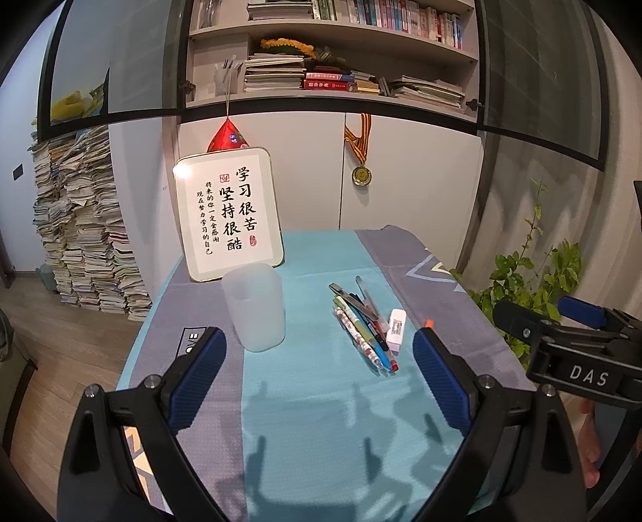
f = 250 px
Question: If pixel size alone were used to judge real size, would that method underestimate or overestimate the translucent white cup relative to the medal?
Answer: overestimate

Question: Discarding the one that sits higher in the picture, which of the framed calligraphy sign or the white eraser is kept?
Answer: the white eraser

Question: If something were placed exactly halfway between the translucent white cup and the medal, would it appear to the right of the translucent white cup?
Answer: yes

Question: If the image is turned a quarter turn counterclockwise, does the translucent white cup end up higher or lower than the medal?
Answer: lower

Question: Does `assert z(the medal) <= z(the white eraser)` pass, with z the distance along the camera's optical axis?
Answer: no

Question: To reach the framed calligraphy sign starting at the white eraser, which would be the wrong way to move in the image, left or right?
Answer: right

